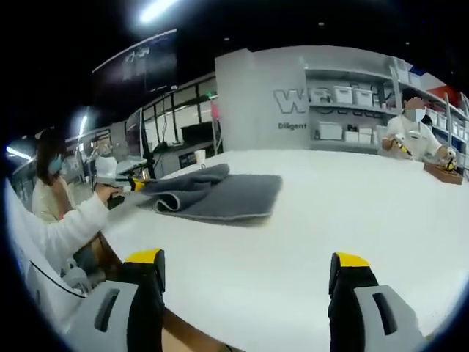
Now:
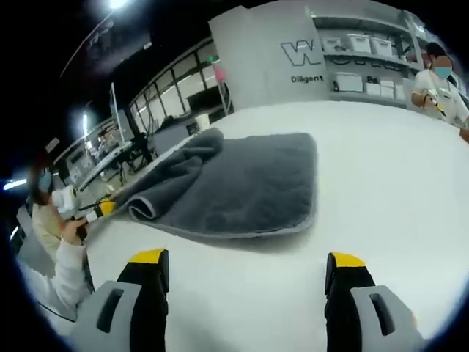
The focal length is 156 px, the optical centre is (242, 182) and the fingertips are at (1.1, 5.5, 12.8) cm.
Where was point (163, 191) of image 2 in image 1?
[187, 195]
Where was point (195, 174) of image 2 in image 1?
[208, 191]
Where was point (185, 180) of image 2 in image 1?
[201, 193]
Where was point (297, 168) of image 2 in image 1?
[267, 195]
